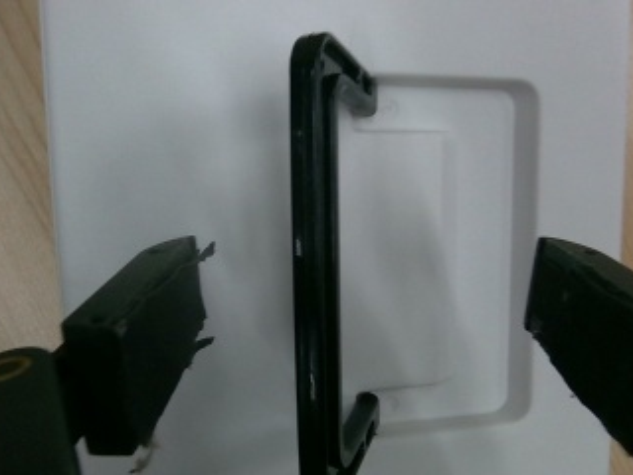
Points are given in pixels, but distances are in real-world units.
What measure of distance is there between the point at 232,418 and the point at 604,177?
0.447ft

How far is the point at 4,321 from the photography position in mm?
143

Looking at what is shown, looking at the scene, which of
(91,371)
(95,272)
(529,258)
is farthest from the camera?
(529,258)

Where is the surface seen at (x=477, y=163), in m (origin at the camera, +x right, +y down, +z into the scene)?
(0.051, -0.024, 0.135)

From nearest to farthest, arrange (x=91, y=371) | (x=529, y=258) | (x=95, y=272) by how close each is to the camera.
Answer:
(x=91, y=371) < (x=95, y=272) < (x=529, y=258)

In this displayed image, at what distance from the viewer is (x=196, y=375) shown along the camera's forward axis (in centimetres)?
10.7

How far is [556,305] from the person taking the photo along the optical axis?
0.271ft

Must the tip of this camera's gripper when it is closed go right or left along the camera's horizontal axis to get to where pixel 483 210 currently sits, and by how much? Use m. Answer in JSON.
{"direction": "right", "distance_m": 0.042}

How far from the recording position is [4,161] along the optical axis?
0.138 metres

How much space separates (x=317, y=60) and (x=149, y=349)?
0.056 meters

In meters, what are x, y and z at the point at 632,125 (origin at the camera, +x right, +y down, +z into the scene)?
(0.125, -0.044, 0.165)

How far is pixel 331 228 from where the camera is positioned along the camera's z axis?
73 millimetres

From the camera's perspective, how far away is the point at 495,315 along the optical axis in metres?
0.140

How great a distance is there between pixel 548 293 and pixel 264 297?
0.065 meters

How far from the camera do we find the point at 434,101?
0.428 ft

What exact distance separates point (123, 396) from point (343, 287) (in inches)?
2.94

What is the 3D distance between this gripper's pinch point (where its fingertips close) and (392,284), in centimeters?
2.5

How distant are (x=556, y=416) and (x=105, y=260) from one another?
0.476 feet

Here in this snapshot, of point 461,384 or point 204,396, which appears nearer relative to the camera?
point 204,396

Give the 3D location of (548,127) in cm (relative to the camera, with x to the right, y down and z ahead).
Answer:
(7.4, -3.5, 13.3)

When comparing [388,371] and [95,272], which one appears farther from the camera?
[388,371]

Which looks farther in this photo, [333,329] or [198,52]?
[198,52]

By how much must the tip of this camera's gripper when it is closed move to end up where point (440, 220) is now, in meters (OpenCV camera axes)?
(0.027, -0.012, 0.022)

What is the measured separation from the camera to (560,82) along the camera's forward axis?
0.433 ft

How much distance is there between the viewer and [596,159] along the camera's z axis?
0.136 metres

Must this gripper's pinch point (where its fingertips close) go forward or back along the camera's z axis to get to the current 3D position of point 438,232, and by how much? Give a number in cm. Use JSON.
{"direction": "forward", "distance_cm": 2.2}

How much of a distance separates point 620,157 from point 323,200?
0.393 feet
